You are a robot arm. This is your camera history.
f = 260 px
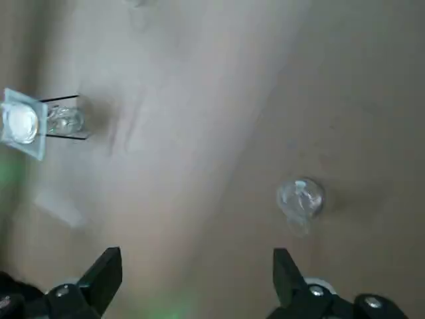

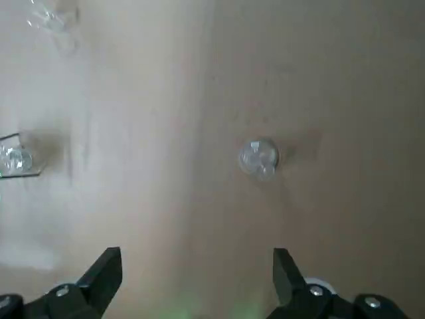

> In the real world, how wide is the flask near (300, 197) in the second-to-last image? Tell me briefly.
The width of the flask near (300, 197) in the second-to-last image is 9.0 centimetres.
